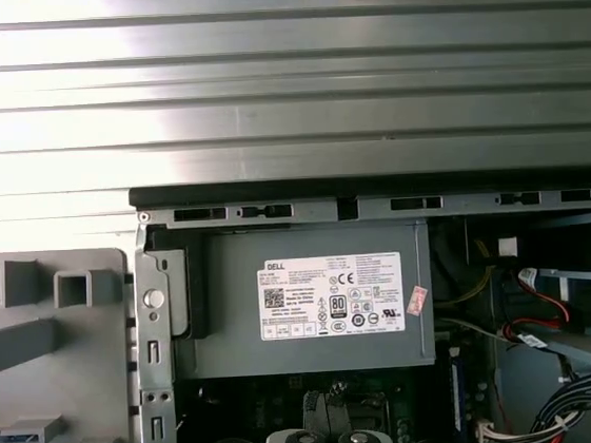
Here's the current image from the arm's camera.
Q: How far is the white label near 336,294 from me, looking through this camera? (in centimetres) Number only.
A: 22.4
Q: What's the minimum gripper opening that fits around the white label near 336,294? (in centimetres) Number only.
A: 4.2
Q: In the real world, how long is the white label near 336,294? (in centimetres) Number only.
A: 7.6
